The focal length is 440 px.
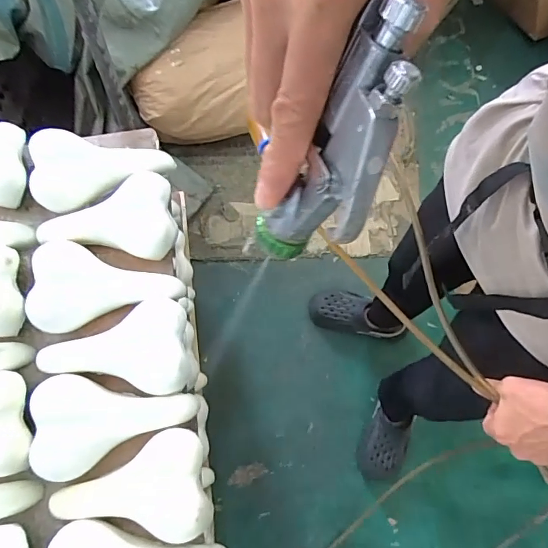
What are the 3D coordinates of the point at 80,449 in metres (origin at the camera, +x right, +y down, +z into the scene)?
(-0.306, 0.278, 0.698)

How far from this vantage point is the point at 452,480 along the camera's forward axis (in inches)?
48.20

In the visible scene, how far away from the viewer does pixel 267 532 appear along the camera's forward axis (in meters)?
1.163

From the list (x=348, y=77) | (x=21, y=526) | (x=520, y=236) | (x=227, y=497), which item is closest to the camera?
(x=348, y=77)

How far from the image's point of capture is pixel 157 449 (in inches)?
28.04

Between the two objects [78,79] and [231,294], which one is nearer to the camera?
[231,294]

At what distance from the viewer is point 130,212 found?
0.831 meters

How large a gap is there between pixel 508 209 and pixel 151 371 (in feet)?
1.902

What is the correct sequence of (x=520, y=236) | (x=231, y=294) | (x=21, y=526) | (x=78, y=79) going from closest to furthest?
(x=520, y=236), (x=21, y=526), (x=231, y=294), (x=78, y=79)

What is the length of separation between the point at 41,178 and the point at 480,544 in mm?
1353

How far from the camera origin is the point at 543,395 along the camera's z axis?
1.478 feet

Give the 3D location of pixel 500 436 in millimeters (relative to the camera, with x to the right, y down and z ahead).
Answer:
(247, 177, 480)

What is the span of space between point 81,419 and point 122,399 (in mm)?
68

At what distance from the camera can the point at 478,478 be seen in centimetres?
121.4

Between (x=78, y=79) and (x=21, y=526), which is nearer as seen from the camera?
(x=21, y=526)

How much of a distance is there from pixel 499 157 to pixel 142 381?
2.032ft

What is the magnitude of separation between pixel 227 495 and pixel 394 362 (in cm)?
59.4

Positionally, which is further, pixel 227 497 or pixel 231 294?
pixel 231 294

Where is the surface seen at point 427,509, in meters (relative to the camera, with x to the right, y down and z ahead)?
(0.417, 0.642, 1.201)

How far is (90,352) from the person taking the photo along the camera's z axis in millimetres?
756

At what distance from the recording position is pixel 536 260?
420 mm

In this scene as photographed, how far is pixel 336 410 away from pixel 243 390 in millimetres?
277

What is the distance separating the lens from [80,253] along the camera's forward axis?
0.819m
